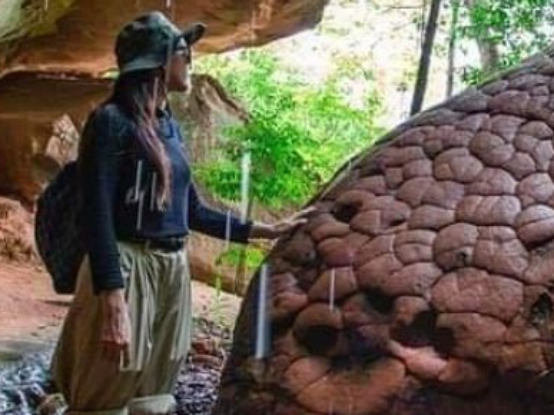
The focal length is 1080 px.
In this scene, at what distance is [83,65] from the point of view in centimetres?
1088

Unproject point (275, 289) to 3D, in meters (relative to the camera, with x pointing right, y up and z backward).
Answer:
(0.00, -0.24, -3.20)

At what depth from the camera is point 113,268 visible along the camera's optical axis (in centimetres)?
292

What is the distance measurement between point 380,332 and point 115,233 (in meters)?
0.77

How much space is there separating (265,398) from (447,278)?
621 millimetres

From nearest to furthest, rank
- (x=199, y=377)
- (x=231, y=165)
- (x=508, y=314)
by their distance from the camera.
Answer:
1. (x=508, y=314)
2. (x=199, y=377)
3. (x=231, y=165)

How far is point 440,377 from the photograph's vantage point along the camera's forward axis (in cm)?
281

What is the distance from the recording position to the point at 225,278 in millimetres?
9603

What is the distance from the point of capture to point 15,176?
10.2m

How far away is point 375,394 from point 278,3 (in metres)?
7.58

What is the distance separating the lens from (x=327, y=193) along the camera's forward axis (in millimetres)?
3409

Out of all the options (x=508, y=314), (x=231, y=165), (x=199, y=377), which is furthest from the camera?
(x=231, y=165)

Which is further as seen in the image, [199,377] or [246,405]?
[199,377]

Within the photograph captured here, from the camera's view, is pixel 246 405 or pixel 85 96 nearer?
pixel 246 405

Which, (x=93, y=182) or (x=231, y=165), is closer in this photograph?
(x=93, y=182)

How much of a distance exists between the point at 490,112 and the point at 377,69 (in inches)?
616

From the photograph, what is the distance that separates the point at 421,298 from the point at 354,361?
254 mm

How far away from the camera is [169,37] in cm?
311

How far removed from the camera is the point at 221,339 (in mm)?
6265

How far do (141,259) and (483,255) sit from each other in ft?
3.14

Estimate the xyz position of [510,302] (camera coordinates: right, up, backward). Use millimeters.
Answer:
(611, -249, -2780)

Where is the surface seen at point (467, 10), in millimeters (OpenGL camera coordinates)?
(1873, 1936, -10401)

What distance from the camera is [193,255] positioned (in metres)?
10.1
